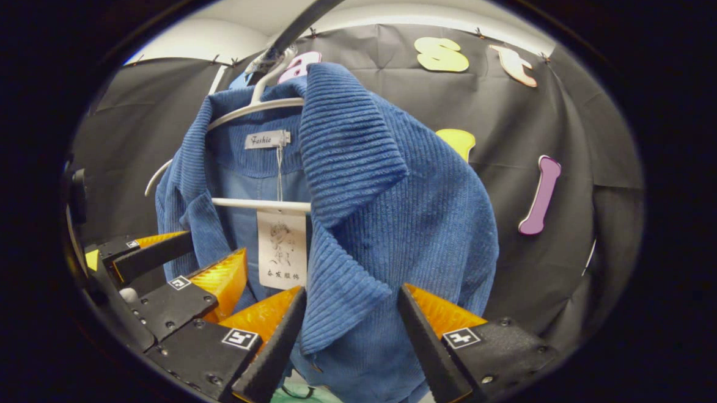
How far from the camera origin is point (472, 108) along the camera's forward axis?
1.550ft

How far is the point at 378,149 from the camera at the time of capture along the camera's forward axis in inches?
3.63

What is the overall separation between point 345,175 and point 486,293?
152 millimetres

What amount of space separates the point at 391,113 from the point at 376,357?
222 mm

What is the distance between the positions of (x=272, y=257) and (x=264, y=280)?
31mm

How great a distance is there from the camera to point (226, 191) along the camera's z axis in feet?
0.532

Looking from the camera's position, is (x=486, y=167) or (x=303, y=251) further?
(x=486, y=167)

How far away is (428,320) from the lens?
0.077 meters

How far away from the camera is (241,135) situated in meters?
0.156

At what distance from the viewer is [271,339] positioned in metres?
0.058

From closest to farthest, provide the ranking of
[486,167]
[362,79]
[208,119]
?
[208,119] < [486,167] < [362,79]

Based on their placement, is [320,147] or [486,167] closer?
[320,147]

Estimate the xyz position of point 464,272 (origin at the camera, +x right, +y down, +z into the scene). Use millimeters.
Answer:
(77, 56, 116)

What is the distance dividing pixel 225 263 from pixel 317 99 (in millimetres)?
131

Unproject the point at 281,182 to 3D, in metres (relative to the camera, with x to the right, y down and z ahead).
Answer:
(-0.064, -0.019, 0.153)

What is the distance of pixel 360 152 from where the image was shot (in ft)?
0.301

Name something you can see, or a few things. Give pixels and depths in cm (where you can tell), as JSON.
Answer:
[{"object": "blue corduroy jacket", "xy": [387, 220], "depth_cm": 11.2}, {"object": "white hanger", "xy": [252, 110]}, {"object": "paper tag", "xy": [282, 248], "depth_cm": 15.6}]

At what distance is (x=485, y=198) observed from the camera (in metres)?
0.112
